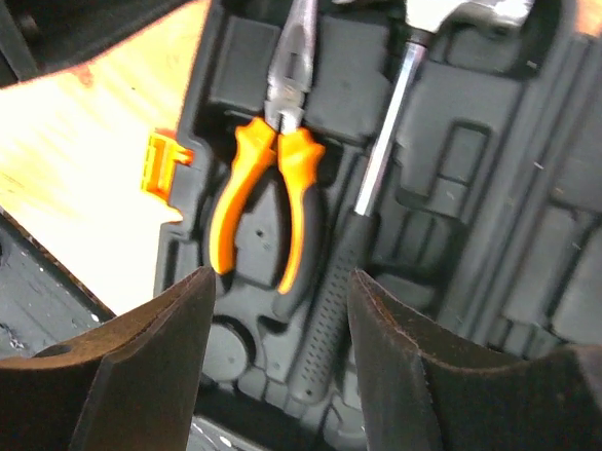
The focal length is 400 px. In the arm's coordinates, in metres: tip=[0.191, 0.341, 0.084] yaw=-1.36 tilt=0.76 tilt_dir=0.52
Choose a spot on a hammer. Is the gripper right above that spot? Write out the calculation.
Hammer: pixel (434, 3)
Going straight down, the gripper lands at: (307, 255)
Gap right in the image ≈ 0.051 m
Gap up in the image ≈ 0.106 m
Image right, in the arm's axes = (cos(yaw), sin(yaw)) = (cos(-1.36), sin(-1.36)) = (0.209, -0.978)
Image up, in the arm's axes = (-sin(yaw), cos(yaw)) = (0.978, 0.209)
Move = gap right * image right + gap up * image up = 0.051 * (0.209, -0.978) + 0.106 * (0.978, 0.209) = (0.114, -0.028) m
Target = tip + move = (0.191, 0.341) + (0.114, -0.028) = (0.305, 0.313) m
Length of the move = sqrt(0.114^2 + (-0.028)^2) = 0.117 m
Lined up (within 0.02 m)? 0.117 >= 0.02, so no
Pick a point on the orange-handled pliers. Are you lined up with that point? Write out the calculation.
Orange-handled pliers: pixel (298, 154)
Going straight down, the gripper lands at: (307, 255)
Gap right in the image ≈ -0.004 m
Gap up in the image ≈ 0.046 m
Image right, in the arm's axes = (cos(yaw), sin(yaw)) = (cos(-1.36), sin(-1.36)) = (0.209, -0.978)
Image up, in the arm's axes = (-sin(yaw), cos(yaw)) = (0.978, 0.209)
Move = gap right * image right + gap up * image up = -0.004 * (0.209, -0.978) + 0.046 * (0.978, 0.209) = (0.044, 0.014) m
Target = tip + move = (0.191, 0.341) + (0.044, 0.014) = (0.235, 0.355) m
Length of the move = sqrt(0.044^2 + 0.014^2) = 0.046 m
Lined up (within 0.02 m)? 0.046 >= 0.02, so no
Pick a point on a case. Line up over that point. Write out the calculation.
Case: pixel (501, 241)
Going straight down, the gripper lands at: (307, 255)
Gap right in the image ≈ 0.082 m
Gap up in the image ≈ 0.011 m
Image right, in the arm's axes = (cos(yaw), sin(yaw)) = (cos(-1.36), sin(-1.36)) = (0.209, -0.978)
Image up, in the arm's axes = (-sin(yaw), cos(yaw)) = (0.978, 0.209)
Move = gap right * image right + gap up * image up = 0.082 * (0.209, -0.978) + 0.011 * (0.978, 0.209) = (0.028, -0.078) m
Target = tip + move = (0.191, 0.341) + (0.028, -0.078) = (0.219, 0.263) m
Length of the move = sqrt(0.028^2 + (-0.078)^2) = 0.083 m
Lined up before the move (within 0.02 m)? 0.083 >= 0.02, so no
